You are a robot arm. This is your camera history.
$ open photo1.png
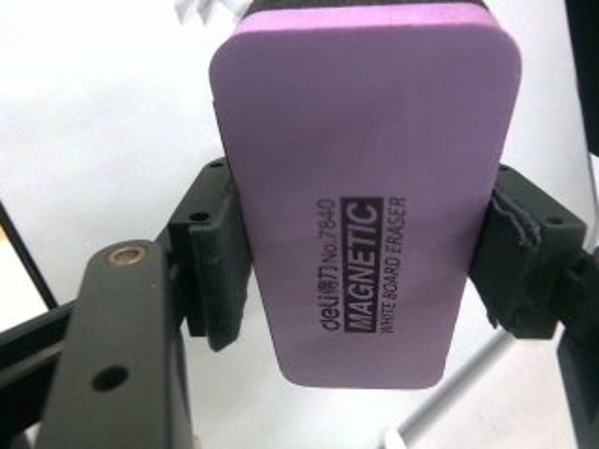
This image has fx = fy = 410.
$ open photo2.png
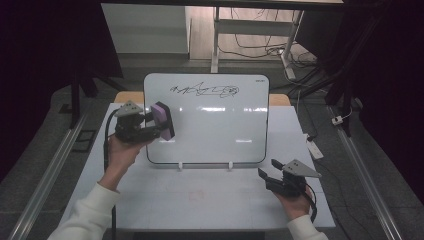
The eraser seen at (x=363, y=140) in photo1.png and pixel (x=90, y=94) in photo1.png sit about 12 cm from each other.
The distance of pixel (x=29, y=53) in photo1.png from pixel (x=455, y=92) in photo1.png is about 15 cm.
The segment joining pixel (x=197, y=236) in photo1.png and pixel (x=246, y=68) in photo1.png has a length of 3 cm.
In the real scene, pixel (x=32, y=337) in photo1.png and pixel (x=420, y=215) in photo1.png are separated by 8 cm, point to point.
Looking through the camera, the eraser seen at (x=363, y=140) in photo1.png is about 8 cm away.
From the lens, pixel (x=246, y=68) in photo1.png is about 8 cm away.
